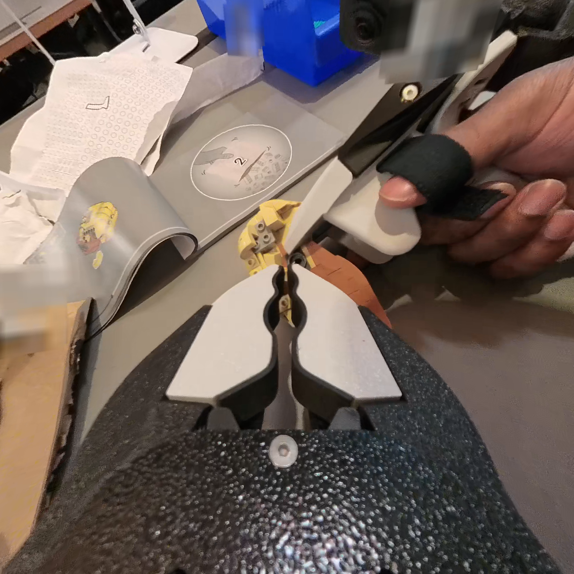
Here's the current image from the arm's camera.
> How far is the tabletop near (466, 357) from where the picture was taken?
147 millimetres
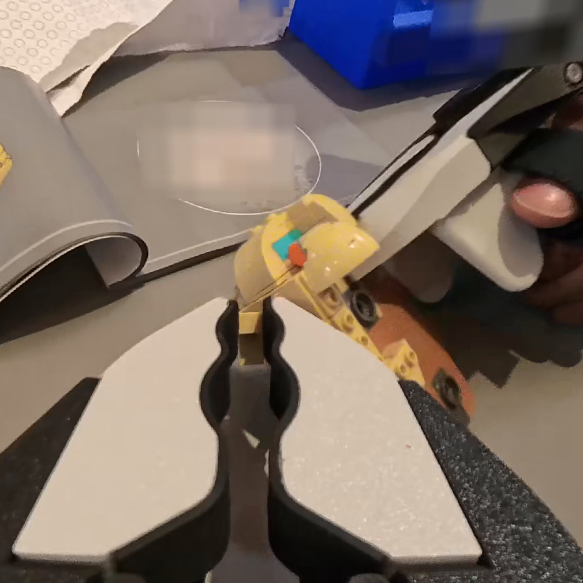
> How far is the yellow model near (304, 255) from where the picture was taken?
146 millimetres
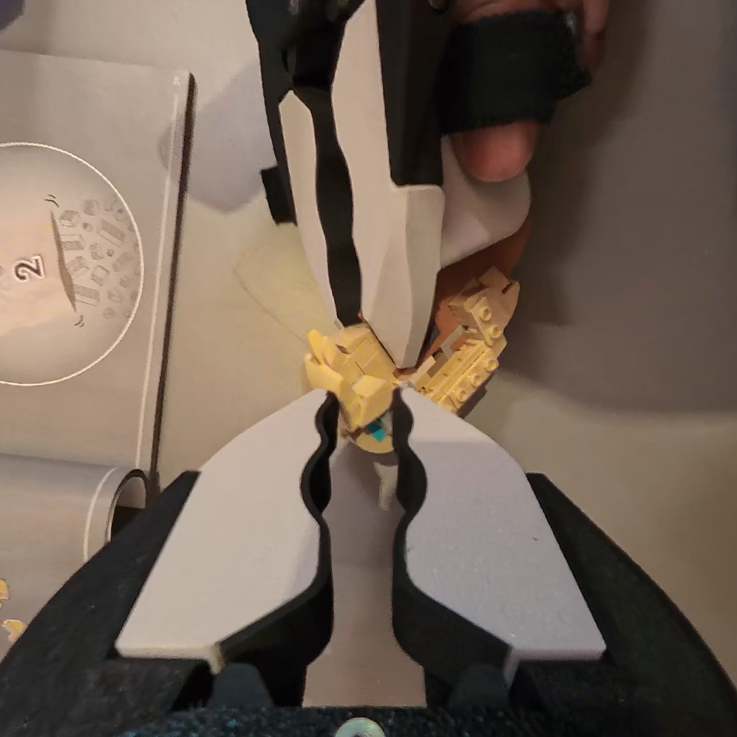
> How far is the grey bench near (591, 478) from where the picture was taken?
207 millimetres
